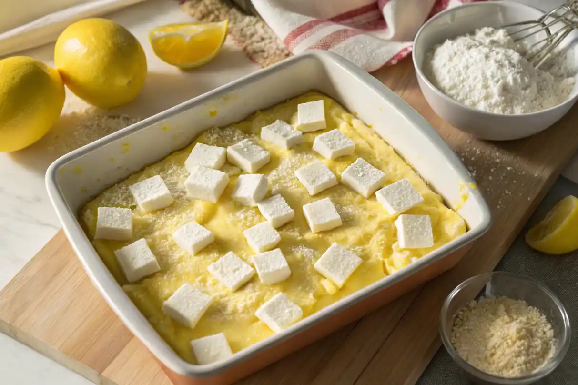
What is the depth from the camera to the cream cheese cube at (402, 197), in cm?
81.6
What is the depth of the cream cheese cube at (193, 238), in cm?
79.7
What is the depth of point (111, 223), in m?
0.799
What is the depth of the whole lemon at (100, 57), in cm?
88.2
